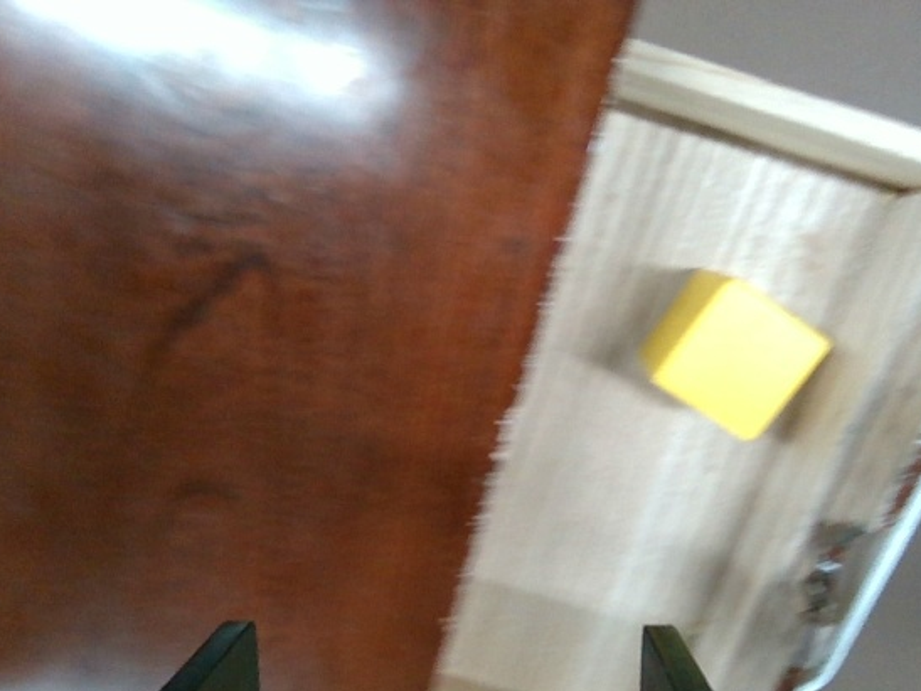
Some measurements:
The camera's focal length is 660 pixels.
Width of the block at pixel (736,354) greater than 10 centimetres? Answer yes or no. no
